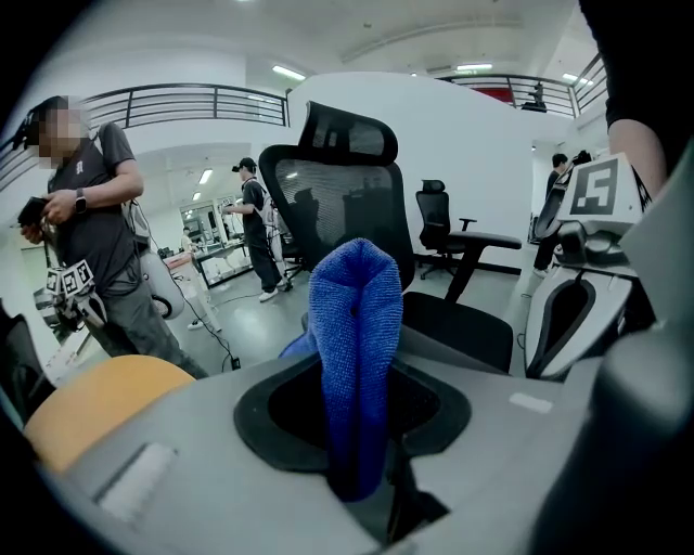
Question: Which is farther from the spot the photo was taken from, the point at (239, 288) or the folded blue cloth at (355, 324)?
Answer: The point at (239, 288)

